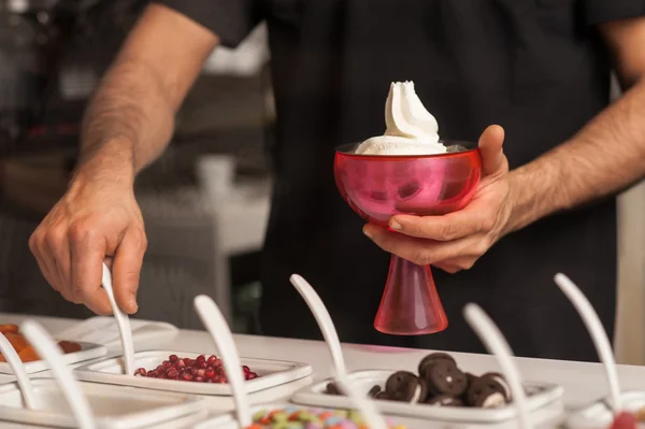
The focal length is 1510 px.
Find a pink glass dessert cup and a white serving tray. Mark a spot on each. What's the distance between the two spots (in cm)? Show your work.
Pink glass dessert cup: at (409, 198), depth ~ 120.4 cm
White serving tray: at (190, 387), depth ~ 118.9 cm
Offset across the image ~ 22.8 cm
Depth offset = 120.4 - 118.9 = 1.5 cm
Straight-line distance = sqrt(offset across the image**2 + depth offset**2) = sqrt(22.8**2 + 1.5**2) = 22.8 cm
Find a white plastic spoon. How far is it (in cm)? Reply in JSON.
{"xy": [595, 335], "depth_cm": 110.7}
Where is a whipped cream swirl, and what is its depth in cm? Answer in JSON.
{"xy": [404, 126], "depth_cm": 128.5}
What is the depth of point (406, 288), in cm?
126.4
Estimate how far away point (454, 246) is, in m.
1.276
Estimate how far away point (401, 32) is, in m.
1.668
